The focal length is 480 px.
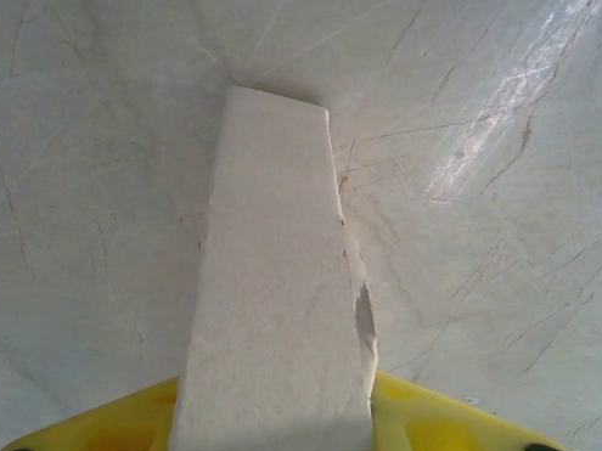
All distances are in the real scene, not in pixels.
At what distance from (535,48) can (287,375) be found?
0.347 ft

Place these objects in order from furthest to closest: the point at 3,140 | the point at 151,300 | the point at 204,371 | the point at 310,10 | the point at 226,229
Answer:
1. the point at 151,300
2. the point at 3,140
3. the point at 310,10
4. the point at 226,229
5. the point at 204,371

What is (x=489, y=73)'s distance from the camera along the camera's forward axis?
5.05 inches

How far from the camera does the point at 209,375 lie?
6.6cm

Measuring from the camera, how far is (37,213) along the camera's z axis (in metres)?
0.16

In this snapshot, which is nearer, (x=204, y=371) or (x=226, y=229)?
(x=204, y=371)

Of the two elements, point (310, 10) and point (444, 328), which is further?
point (444, 328)

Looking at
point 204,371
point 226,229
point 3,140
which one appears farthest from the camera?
point 3,140

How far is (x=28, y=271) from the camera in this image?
184 mm

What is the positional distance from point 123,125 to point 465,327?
0.16 metres

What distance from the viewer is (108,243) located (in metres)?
0.17

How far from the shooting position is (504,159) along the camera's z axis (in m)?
0.15

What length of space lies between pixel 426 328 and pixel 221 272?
148mm

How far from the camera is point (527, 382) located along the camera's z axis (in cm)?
23.6

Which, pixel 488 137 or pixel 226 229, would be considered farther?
pixel 488 137

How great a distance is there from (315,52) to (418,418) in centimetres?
9.1

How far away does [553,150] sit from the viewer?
14.5cm

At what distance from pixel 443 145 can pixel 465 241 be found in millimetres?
43

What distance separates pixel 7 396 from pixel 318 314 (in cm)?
25.7

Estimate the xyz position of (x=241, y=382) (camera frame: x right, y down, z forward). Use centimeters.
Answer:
(-0.8, 2.2, 6.7)

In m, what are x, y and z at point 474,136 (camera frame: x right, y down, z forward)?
(0.050, -0.026, 0.142)

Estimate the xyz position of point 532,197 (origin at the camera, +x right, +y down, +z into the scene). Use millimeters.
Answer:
(74, -9, 158)

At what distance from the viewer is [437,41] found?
122 millimetres
